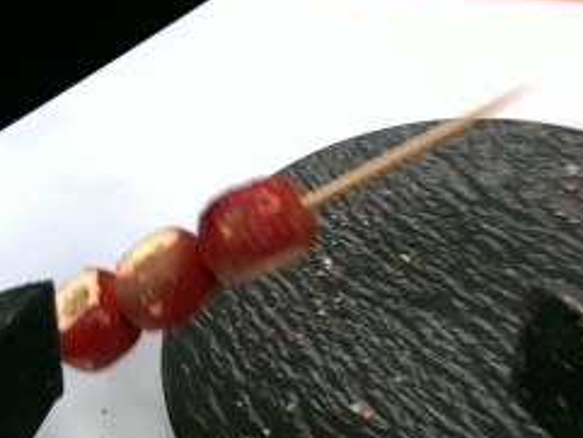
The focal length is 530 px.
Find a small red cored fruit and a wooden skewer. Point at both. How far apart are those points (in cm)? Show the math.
Small red cored fruit: pixel (100, 335), depth: about 14.4 cm
Wooden skewer: pixel (458, 124), depth: about 23.8 cm
Gap in the image plane: about 16.1 cm
Depth gap = 23.8 - 14.4 = 9.4 cm
Straight-line distance = sqrt(gap in the image plane^2 + depth gap^2) = sqrt(16.1^2 + 9.4^2) = 18.6 cm
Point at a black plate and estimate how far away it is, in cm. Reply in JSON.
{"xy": [535, 204], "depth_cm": 21.2}
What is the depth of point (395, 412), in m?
0.176
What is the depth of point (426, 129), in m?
0.249
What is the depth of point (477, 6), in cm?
35.9
